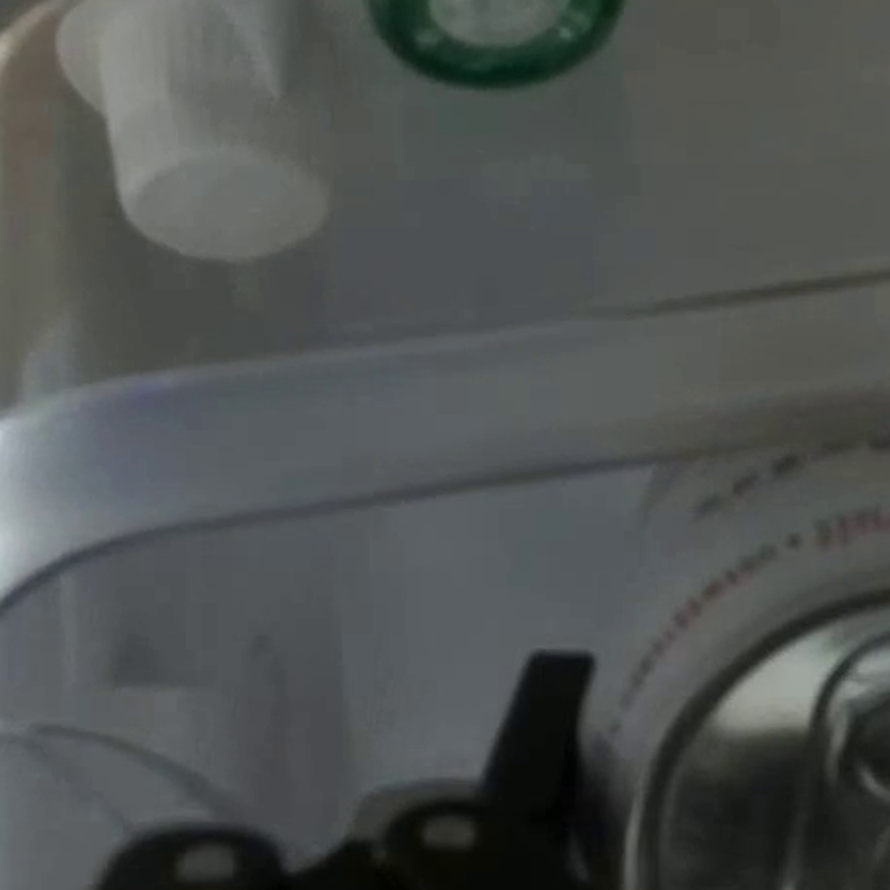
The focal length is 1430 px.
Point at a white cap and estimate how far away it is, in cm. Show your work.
Pixel: (223, 180)
Endpoints: (109, 125), (323, 107)
Size in pixels = sqrt((323 - 109)^2 + (125 - 107)^2) = 215 px
Real size ≈ 3.1 cm
Distance from the camera = focal length * real size / size in pixels = 1430 * 3.1 / 215 = 20.6 cm
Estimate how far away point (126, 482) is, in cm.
15.9
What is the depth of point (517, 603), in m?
0.28
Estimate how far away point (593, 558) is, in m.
0.29
